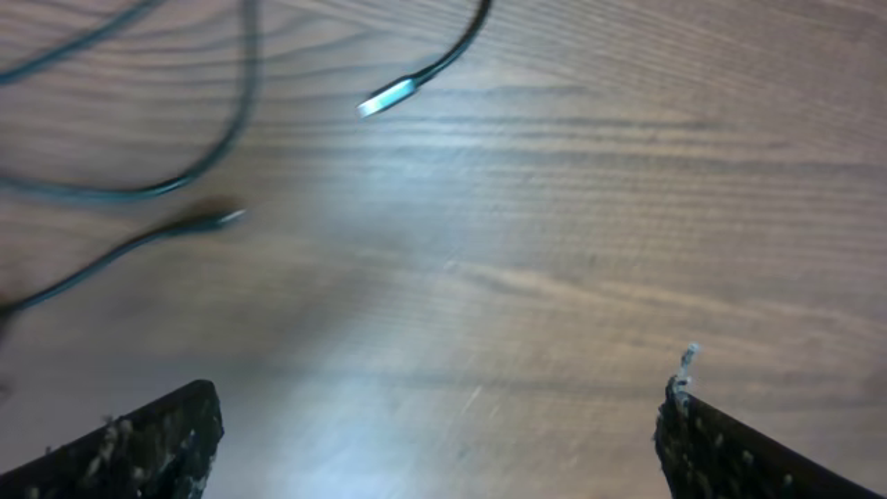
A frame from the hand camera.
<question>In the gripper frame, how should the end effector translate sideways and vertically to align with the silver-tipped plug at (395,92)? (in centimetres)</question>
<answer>left by 2.7; up by 4.1</answer>
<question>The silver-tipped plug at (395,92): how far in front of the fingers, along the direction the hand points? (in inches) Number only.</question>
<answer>7.7</answer>
